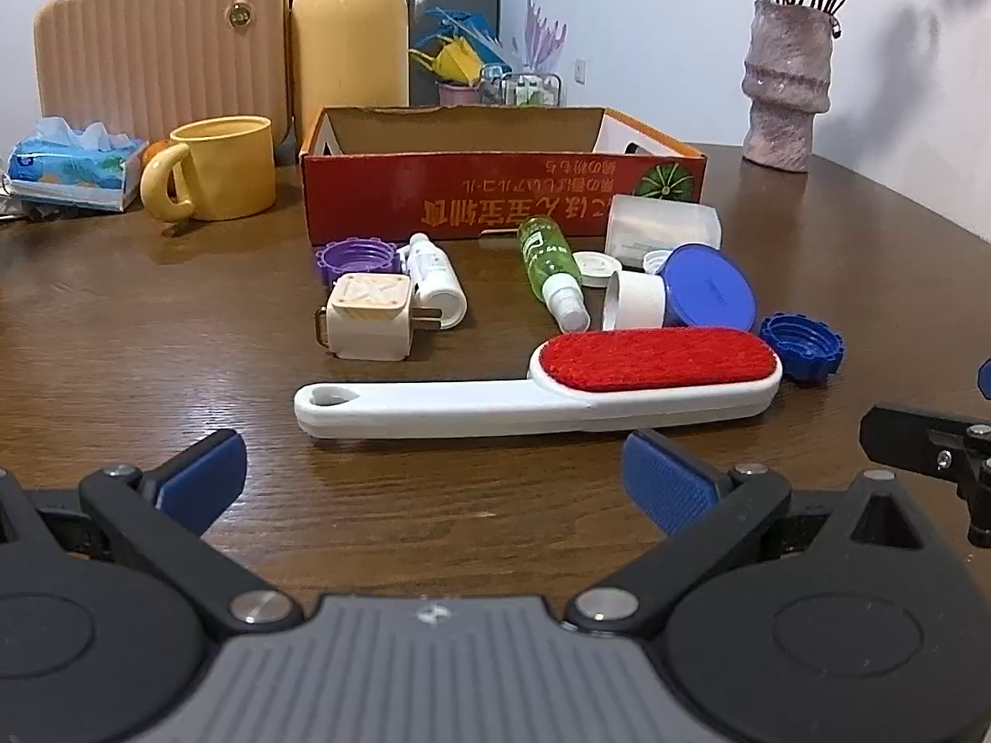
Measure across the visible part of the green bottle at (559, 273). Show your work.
Actual size ≈ 3.2 cm
Opposite edges: (530, 284), (579, 266)
Size in the image = sqrt((579 - 530)^2 + (284 - 266)^2) = 52 px
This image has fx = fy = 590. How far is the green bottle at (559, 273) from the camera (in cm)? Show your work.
Depth = focal length * actual size / size in the image = 590 * 3.2 / 52 = 36.3 cm
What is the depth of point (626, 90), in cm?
167.4
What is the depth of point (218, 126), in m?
0.535
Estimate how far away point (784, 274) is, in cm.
41.7
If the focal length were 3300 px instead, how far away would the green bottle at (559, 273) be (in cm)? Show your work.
Depth = focal length * actual size / size in the image = 3300 * 3.2 / 52 = 203.1 cm
